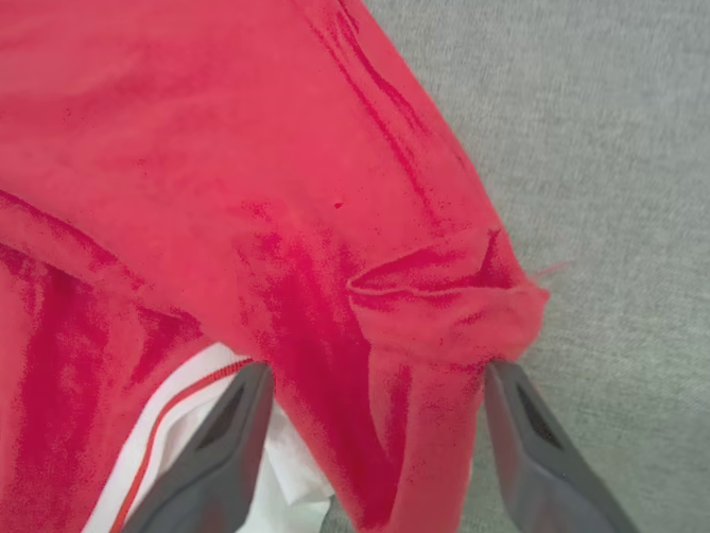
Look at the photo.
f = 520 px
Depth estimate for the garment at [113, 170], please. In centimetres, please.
19.4 centimetres
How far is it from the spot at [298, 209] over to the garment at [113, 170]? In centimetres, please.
7.3 centimetres
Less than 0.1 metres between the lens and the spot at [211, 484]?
yep
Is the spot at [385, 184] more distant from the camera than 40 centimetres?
nope
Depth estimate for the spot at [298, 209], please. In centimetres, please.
17.9 centimetres
